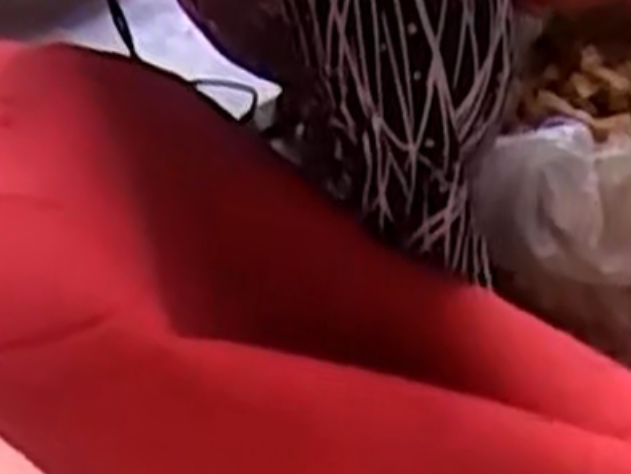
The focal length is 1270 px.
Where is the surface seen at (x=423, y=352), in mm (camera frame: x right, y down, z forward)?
(65, 70, 765)

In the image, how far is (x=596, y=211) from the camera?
0.865m

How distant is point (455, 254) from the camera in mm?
818

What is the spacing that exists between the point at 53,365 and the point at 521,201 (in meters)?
0.353

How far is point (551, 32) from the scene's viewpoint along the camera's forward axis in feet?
3.409

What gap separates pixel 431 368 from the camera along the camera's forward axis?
2.510 ft

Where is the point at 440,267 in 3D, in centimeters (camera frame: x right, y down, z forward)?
(8.1, 2.0, 81.9)

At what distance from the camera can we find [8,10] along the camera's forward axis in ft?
4.643

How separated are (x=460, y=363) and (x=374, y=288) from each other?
0.071m

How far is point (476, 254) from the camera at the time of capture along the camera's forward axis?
2.744ft

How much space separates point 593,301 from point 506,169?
117 millimetres

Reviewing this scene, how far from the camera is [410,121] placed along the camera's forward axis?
27.81 inches

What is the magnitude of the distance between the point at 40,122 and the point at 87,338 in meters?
0.192

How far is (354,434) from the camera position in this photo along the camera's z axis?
0.667m

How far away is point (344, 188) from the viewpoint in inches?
31.03

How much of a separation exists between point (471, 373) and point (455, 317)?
0.119ft

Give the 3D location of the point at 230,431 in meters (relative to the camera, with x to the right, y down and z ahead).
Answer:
(-0.044, 0.102, 0.672)
